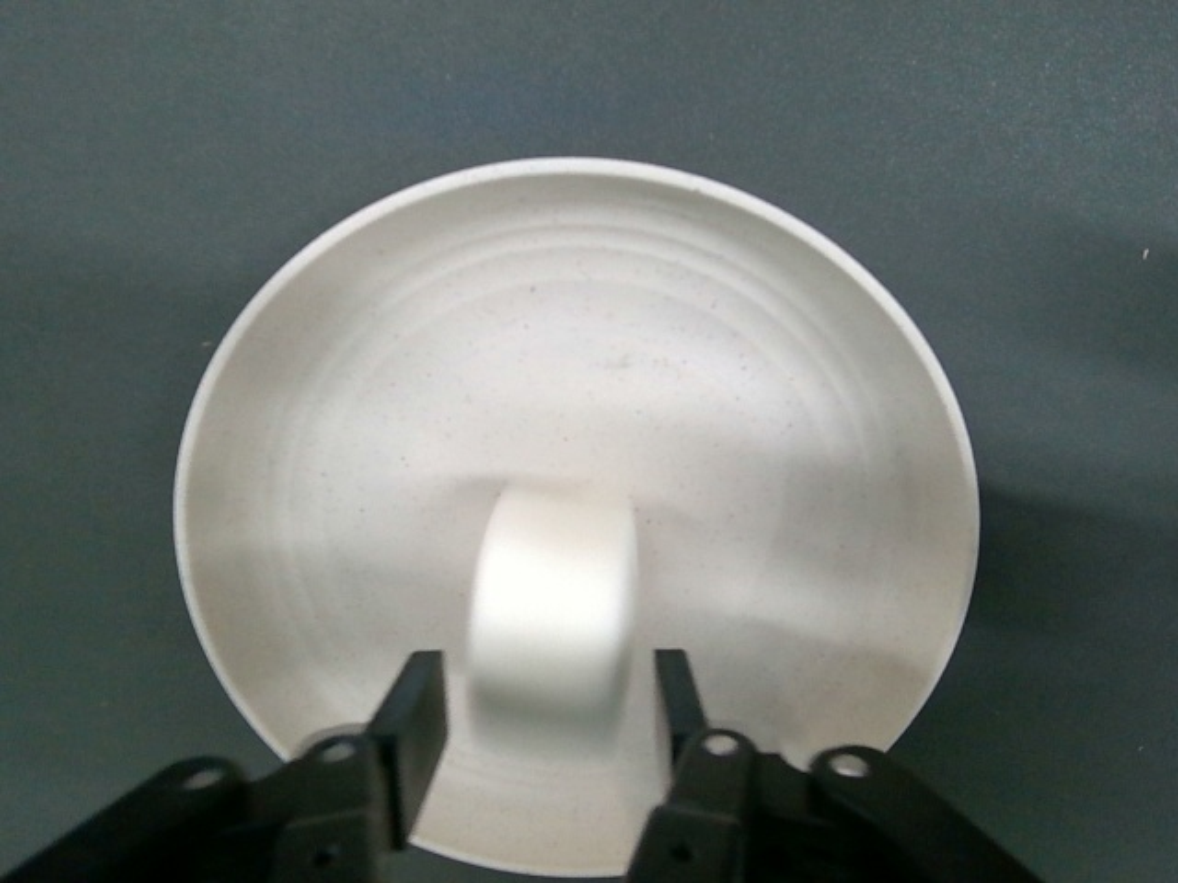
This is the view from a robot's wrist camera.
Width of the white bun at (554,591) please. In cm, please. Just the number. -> 3.6
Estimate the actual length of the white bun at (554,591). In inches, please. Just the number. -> 2.1
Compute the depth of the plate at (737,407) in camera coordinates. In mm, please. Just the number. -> 180
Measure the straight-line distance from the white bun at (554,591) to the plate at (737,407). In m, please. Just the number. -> 0.065
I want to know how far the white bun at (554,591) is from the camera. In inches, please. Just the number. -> 6.2
